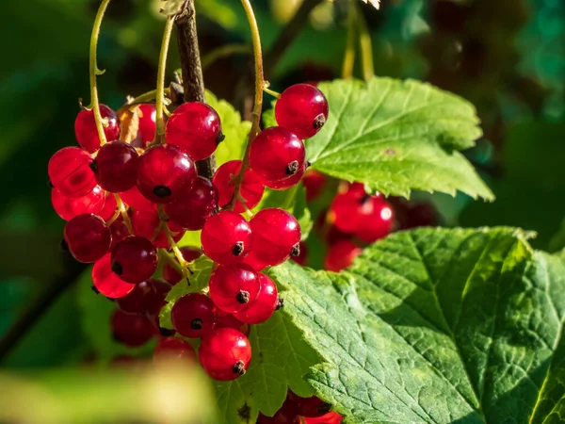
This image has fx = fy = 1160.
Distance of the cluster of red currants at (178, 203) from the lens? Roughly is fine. 176 millimeters
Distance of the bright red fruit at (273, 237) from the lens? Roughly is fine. 178 millimeters
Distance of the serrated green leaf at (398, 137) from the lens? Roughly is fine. 237 millimeters
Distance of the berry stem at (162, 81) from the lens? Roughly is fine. 174 millimeters
